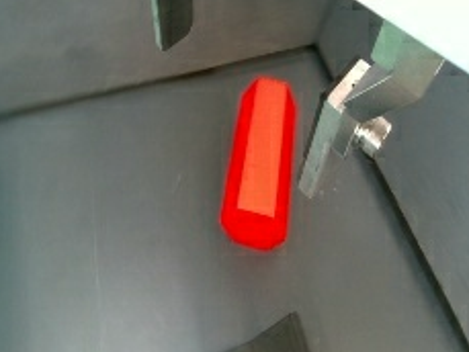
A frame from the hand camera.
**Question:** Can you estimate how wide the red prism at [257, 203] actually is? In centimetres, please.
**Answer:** Around 4.9 centimetres across.

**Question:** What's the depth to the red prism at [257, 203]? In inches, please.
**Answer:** I'd say 8.9 inches.

